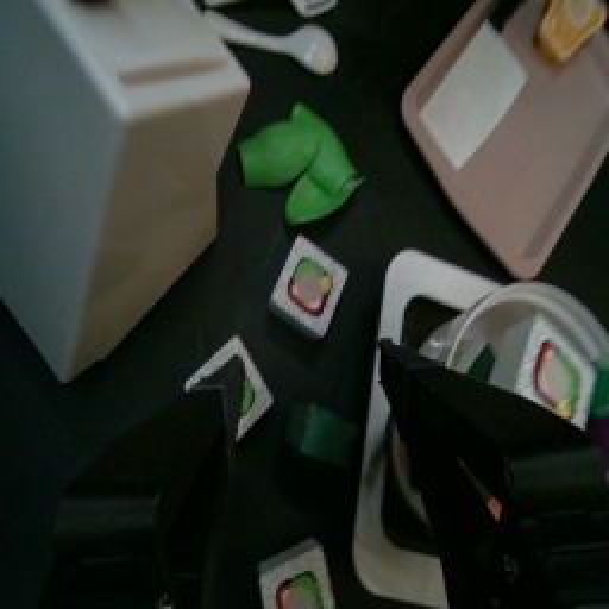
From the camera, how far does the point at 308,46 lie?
9.59 inches
